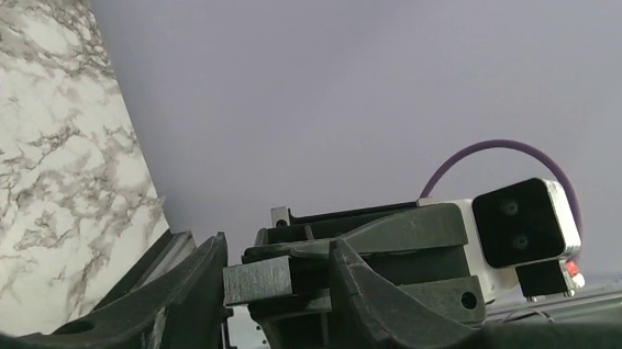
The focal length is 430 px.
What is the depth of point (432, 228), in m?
0.21
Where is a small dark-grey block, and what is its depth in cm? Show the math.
Position in the image: (259, 282)
Endpoints: (253, 263), (260, 298)
Size in the image = √((260 − 253)² + (298 − 263)²) = 36 px
Physical size ≈ 1.1 cm
Depth = focal length × physical size / size in the image = 430 × 1.1 / 36 = 13.1 cm
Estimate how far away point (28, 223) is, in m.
0.45
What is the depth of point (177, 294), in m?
0.09
